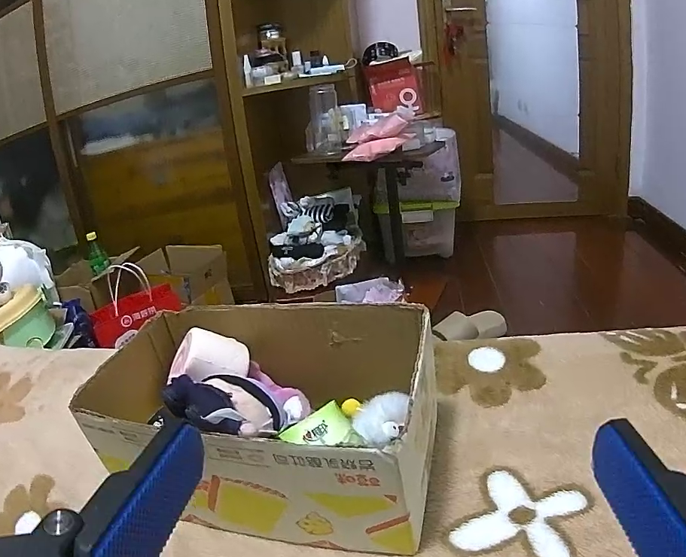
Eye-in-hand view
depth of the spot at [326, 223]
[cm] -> approximately 144 cm
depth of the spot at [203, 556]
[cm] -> approximately 28 cm
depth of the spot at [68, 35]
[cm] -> approximately 120 cm
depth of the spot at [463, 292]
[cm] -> approximately 148 cm
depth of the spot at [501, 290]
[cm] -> approximately 147 cm
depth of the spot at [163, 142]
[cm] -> approximately 144 cm
